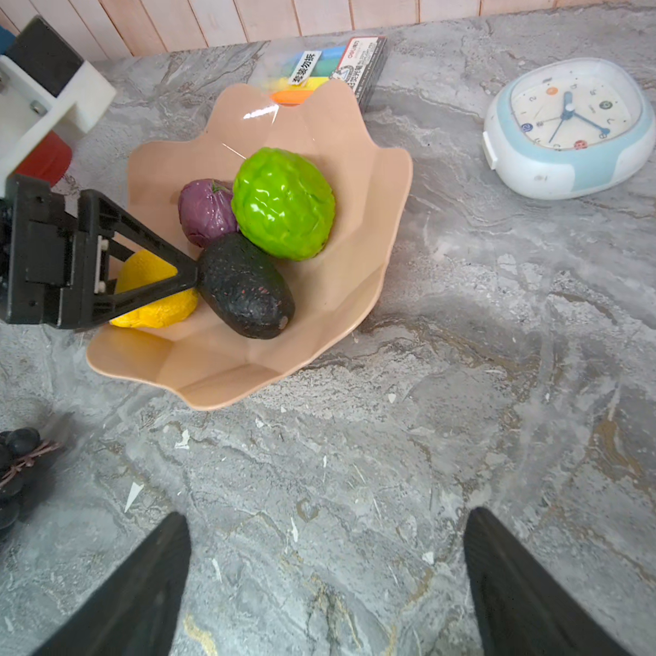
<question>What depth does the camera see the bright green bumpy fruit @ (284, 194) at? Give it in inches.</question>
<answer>Maybe 9.6 in.</answer>
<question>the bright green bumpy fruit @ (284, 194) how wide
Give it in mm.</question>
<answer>Something like 71 mm.</answer>
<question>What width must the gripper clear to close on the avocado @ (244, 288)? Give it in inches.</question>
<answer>That'd be about 1.9 in.</answer>
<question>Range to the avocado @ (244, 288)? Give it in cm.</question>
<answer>23.9 cm or so.</answer>
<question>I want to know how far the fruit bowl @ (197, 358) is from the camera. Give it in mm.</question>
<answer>Somewhere near 254 mm.</answer>
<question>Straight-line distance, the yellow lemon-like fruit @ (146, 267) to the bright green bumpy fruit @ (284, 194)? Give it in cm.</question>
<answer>Approximately 10.7 cm.</answer>
